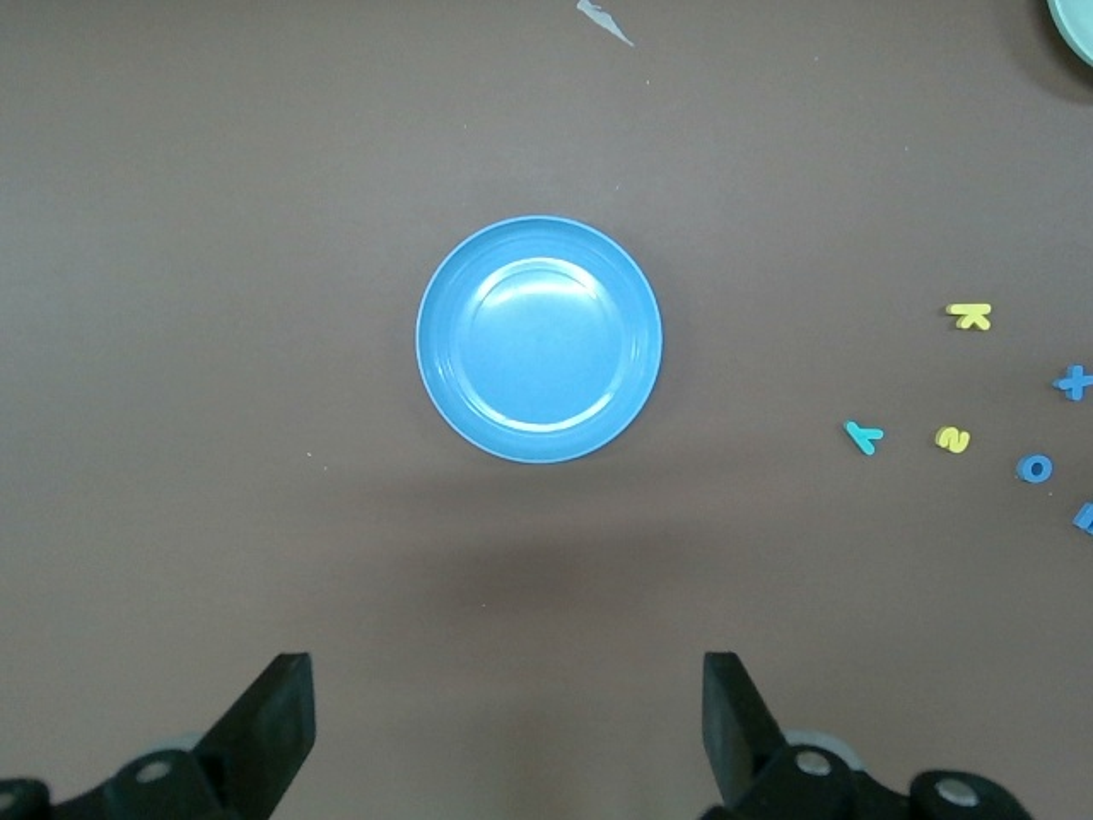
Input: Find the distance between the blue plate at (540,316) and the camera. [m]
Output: ~0.545 m
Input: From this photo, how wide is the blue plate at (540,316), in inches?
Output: ~7.7 in
